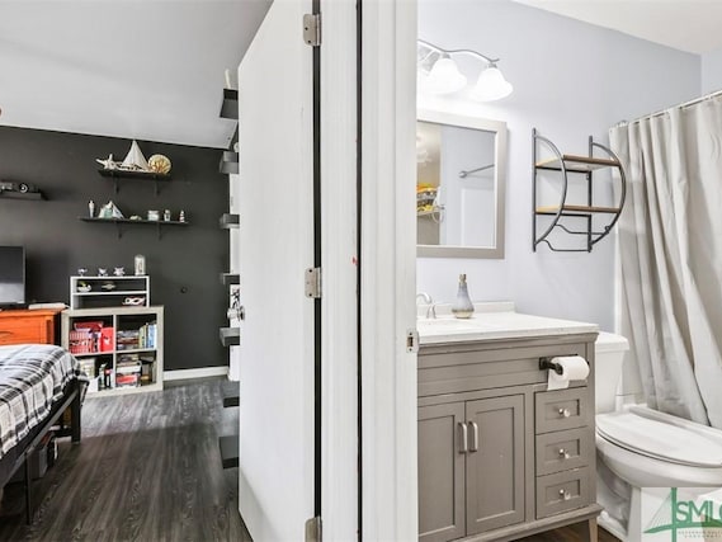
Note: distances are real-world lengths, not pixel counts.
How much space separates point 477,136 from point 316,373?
1.50 metres

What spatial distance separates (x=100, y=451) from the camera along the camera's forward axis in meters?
2.65

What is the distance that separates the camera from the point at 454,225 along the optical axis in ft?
7.03

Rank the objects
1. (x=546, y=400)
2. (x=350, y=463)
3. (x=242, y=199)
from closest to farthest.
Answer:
(x=350, y=463) < (x=546, y=400) < (x=242, y=199)

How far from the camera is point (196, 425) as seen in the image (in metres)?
3.13

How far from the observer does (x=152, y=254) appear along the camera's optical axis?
4.40m

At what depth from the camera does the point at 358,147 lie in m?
1.19

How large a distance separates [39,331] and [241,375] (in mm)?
2626

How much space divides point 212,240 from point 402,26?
3872 mm

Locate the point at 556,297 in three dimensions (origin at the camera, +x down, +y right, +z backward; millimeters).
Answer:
(144, 1055, -2393)

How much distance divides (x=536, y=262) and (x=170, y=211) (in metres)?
3.55

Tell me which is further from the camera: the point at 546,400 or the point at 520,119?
the point at 520,119

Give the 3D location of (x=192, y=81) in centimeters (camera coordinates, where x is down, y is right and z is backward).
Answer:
(-128, -114, -303)

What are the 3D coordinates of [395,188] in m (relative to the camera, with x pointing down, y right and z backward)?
(-0.21, 0.09, -1.14)

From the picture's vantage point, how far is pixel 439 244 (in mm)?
2110

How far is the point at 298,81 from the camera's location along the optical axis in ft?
4.13

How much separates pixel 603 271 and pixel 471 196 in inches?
38.3

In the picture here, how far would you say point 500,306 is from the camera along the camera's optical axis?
222 cm

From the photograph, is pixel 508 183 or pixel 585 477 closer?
pixel 585 477

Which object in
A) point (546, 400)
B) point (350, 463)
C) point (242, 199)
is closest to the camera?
point (350, 463)

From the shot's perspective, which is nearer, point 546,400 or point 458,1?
point 546,400

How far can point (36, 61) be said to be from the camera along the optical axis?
107 inches

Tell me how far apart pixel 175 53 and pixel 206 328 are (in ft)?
9.02
